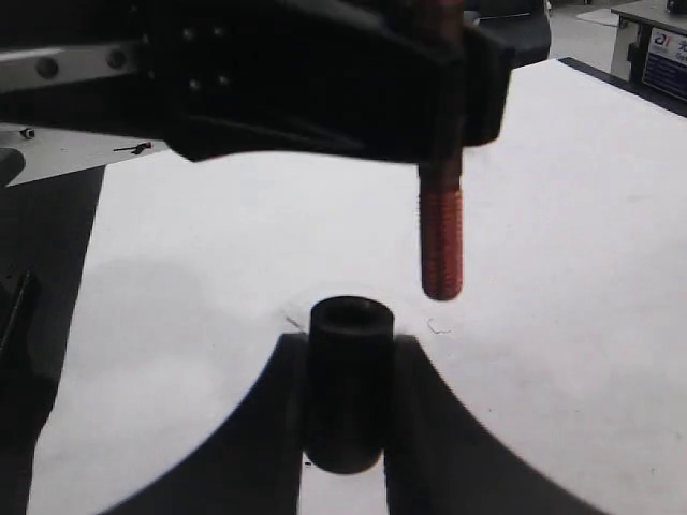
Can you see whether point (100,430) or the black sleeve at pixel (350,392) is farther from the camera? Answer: Point (100,430)
